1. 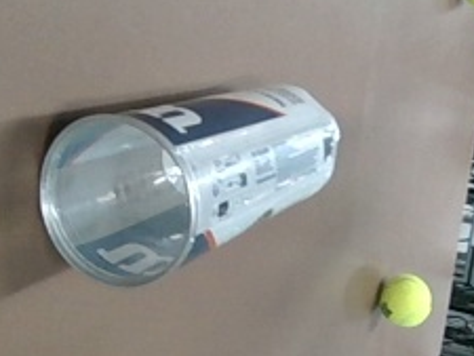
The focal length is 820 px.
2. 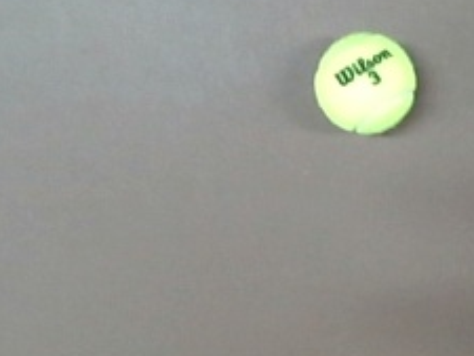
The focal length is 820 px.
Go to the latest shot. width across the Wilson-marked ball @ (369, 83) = 70 millimetres
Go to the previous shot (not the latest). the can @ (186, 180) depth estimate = 342 millimetres
